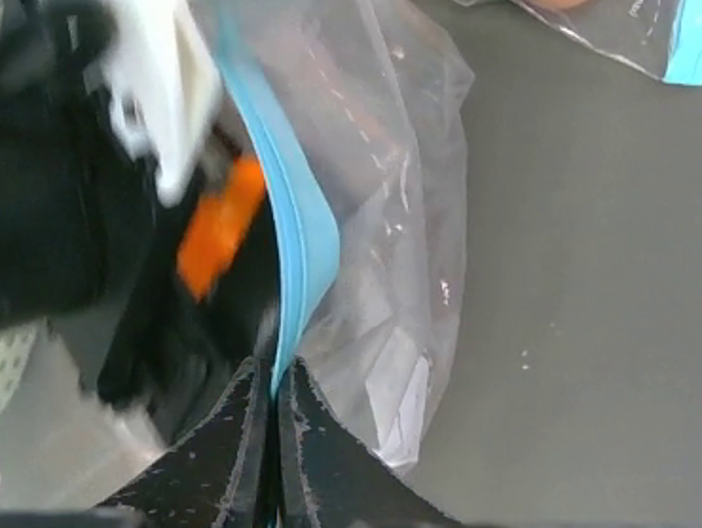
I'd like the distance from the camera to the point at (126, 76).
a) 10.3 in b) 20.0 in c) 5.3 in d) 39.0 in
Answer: c
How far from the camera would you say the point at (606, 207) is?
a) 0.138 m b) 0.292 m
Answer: b
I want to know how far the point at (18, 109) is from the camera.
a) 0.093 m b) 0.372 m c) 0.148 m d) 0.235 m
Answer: c
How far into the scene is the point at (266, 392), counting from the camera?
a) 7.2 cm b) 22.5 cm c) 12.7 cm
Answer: c
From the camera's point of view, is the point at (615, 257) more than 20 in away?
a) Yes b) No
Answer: b
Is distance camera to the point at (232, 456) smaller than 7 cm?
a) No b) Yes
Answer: a
